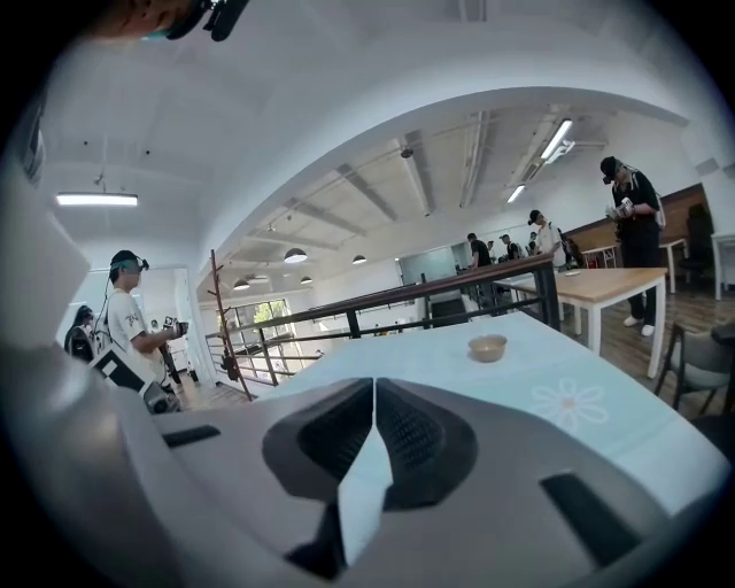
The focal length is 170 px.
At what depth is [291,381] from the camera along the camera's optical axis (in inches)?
23.58

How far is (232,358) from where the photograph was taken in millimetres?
1196

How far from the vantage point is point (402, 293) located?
1040 millimetres

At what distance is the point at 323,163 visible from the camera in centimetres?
115.6

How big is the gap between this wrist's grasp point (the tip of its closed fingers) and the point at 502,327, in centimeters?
76.4

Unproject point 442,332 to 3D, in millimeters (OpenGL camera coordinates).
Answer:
(342, -194, -804)

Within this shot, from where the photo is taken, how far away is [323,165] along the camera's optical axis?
118.1cm

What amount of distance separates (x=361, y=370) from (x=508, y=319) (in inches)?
27.35

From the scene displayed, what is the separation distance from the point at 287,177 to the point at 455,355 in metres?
1.715

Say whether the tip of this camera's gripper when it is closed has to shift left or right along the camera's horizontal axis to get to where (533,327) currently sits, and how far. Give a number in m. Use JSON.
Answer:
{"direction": "right", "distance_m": 0.613}

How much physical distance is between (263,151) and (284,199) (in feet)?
2.726

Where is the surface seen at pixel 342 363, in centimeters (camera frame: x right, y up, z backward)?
(-12.6, -30.3, -71.0)

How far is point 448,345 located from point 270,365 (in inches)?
74.07

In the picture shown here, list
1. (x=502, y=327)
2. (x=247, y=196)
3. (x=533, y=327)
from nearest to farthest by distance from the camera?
1. (x=533, y=327)
2. (x=502, y=327)
3. (x=247, y=196)

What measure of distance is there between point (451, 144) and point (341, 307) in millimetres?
3926

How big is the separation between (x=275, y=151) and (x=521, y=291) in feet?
8.765

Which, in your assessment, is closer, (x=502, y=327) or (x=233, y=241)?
(x=502, y=327)

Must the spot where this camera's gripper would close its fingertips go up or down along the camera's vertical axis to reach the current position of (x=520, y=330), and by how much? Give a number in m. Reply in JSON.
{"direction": "down", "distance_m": 0.091}

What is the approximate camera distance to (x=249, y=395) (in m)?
1.253

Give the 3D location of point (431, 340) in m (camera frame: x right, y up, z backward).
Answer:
(0.262, -0.214, -0.740)

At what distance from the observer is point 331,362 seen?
74.8cm

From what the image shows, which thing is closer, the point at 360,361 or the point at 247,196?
the point at 360,361

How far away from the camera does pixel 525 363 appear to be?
349 millimetres

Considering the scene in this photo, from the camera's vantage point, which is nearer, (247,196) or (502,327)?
(502,327)

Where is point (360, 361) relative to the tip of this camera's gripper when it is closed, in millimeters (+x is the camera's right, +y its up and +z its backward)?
(-44, -234, -592)

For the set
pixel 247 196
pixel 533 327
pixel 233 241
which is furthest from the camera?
pixel 233 241

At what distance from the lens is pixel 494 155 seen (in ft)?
9.491
